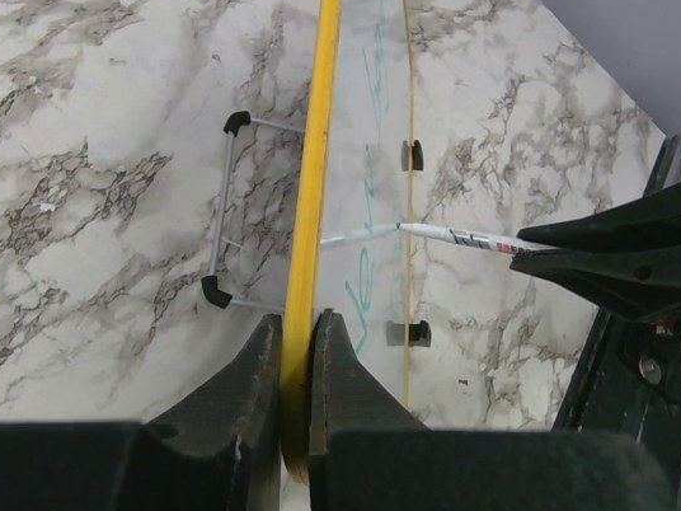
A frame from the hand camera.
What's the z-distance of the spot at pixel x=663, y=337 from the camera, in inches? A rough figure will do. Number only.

22

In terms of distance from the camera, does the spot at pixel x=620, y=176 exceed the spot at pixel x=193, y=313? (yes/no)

yes

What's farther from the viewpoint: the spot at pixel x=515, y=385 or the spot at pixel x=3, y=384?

spot at pixel x=515, y=385

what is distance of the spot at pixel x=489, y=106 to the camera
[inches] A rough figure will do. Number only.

23

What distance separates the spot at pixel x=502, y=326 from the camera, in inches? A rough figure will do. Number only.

19

